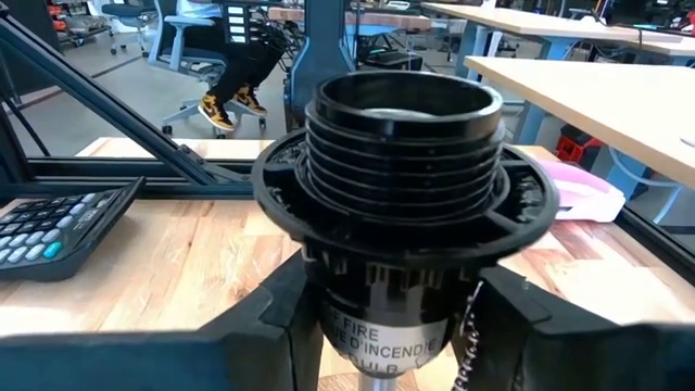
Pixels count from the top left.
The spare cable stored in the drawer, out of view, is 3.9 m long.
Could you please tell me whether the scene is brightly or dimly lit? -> Brightly lit
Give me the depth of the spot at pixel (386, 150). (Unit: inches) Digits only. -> 2.4
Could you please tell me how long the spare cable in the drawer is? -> 3.9 m
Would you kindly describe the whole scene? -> A black threaded fitting with a ribbed collar and a pull chain is held up close to the camera, above a wooden tabletop. A calculator sits to the left and a pink and white object lies to the right. Behind them is a workspace with desks, office chairs and a seated person wearing yellow and black shoes.
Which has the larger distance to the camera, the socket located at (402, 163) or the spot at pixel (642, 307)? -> spot at pixel (642, 307)
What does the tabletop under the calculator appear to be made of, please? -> Wood
